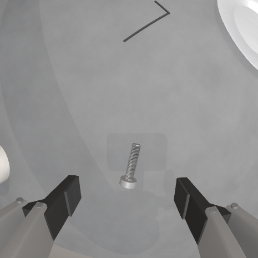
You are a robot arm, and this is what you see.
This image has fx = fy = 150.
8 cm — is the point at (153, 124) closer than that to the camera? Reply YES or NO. NO
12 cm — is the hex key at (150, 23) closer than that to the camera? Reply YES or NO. NO
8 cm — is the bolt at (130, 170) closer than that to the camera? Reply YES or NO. NO
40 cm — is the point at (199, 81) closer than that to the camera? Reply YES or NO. YES
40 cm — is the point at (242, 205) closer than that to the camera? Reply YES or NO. YES
